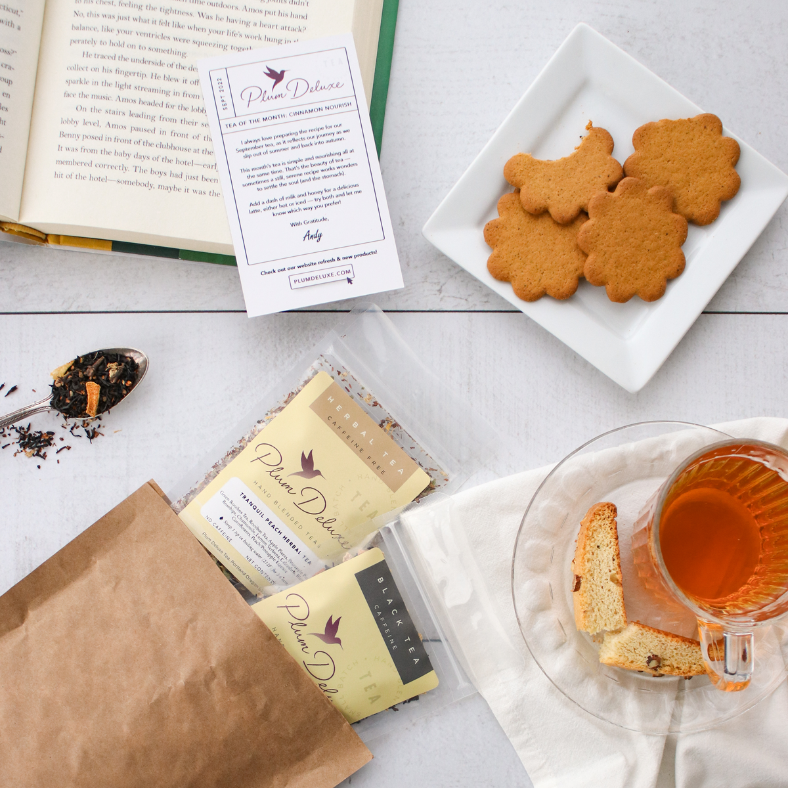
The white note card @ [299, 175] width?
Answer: 7.7 cm
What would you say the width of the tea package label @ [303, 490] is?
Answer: 7.2 cm
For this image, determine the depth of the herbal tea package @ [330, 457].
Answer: 45.1 cm
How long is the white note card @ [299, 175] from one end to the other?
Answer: 12.7 cm
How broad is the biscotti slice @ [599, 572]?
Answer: 2.0 cm
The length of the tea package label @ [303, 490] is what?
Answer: 10.4 cm
